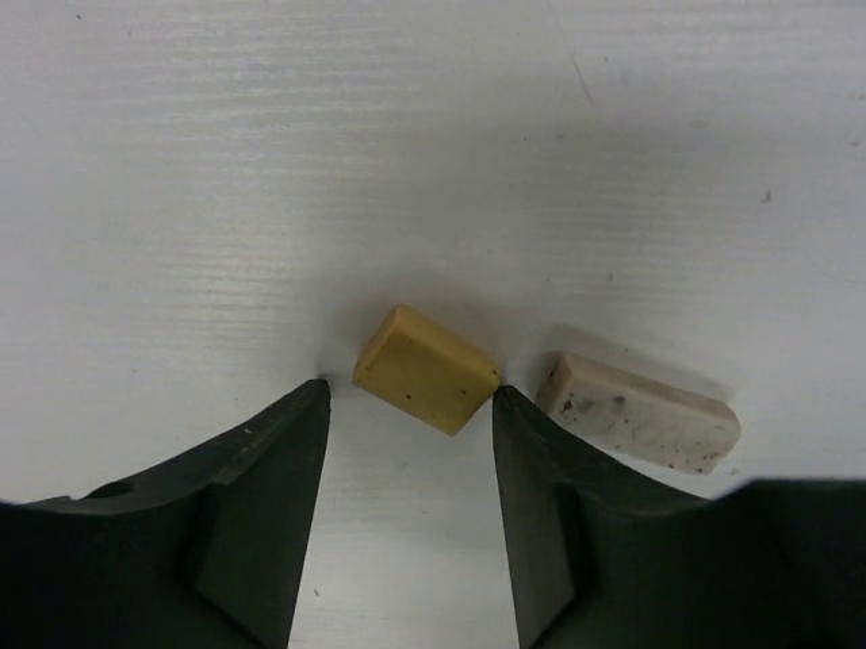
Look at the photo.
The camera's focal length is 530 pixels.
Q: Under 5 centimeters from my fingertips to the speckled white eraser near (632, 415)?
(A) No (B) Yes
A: (A)
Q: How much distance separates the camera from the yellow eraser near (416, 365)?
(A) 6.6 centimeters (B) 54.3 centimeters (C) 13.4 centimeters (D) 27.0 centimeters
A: (C)
